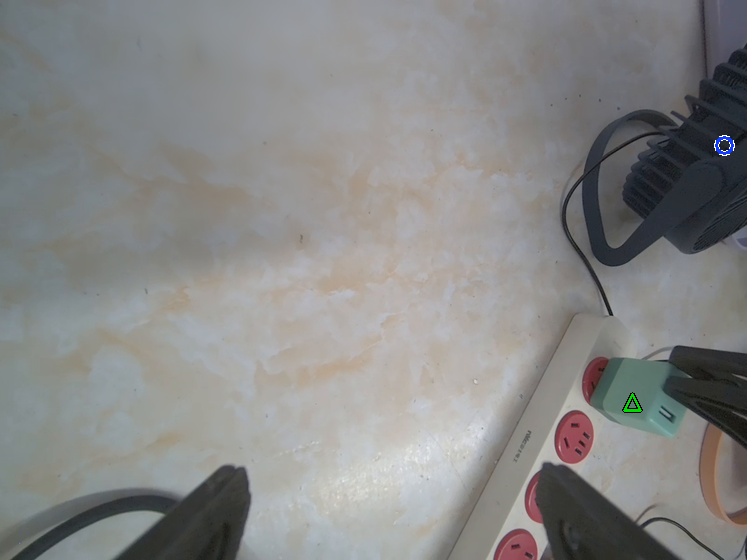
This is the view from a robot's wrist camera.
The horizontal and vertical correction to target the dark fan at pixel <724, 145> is 20.2 cm right and 7.8 cm up.
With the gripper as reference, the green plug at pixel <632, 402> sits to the right.
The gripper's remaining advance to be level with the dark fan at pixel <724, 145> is 13.9 cm.
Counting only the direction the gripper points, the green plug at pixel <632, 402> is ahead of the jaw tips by 9.3 cm.
